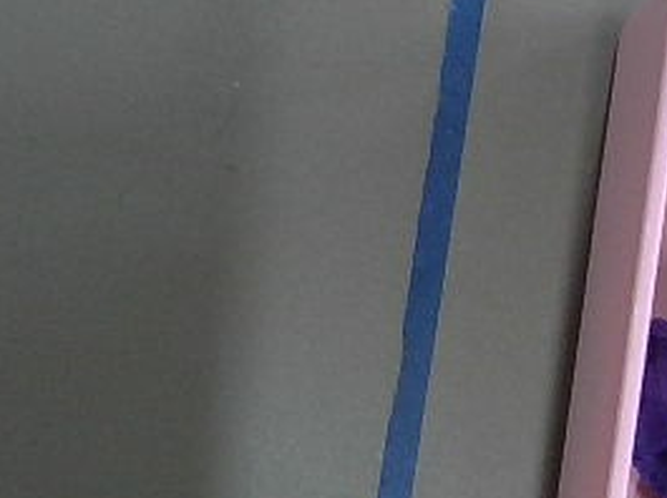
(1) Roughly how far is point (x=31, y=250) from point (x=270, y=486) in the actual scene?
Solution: approximately 10.2 cm
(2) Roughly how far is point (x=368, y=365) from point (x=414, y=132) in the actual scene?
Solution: approximately 7.2 cm
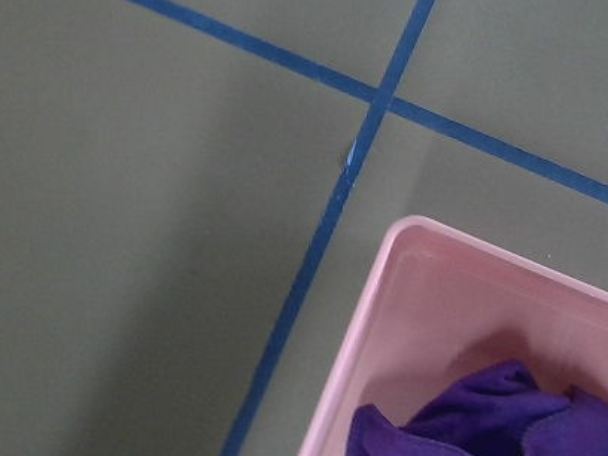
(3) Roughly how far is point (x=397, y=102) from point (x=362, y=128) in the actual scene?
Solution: approximately 2.7 cm
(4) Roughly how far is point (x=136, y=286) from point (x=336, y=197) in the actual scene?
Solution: approximately 13.1 cm
